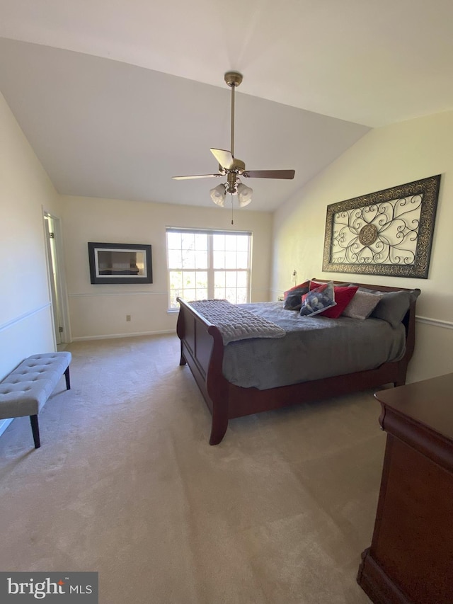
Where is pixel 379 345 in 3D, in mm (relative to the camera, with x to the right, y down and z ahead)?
(1509, 432, 2455)

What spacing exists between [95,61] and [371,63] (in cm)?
218

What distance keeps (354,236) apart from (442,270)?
113 cm

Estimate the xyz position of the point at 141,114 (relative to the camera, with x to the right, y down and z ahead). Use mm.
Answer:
(-887, -1967, 2613)

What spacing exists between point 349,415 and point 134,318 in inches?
147

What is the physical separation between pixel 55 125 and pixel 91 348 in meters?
2.94

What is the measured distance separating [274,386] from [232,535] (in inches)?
39.4

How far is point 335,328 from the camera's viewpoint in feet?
7.64

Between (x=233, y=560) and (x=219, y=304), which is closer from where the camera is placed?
(x=233, y=560)

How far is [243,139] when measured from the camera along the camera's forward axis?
299 centimetres

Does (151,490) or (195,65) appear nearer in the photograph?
(151,490)

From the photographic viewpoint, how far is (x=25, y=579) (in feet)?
3.59

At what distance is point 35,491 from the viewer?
4.99ft

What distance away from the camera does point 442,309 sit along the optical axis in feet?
8.18

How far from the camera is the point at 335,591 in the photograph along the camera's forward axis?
3.49 ft

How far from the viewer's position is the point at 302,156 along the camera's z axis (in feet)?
11.2

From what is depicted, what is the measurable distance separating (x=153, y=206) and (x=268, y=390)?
3756mm

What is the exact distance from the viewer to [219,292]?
523cm

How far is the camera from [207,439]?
197cm

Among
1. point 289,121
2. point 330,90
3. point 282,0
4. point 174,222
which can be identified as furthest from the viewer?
point 174,222

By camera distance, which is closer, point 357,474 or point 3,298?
point 357,474

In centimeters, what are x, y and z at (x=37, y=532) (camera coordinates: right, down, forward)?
(-98, 119, 129)

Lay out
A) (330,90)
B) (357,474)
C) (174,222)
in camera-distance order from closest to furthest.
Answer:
1. (357,474)
2. (330,90)
3. (174,222)
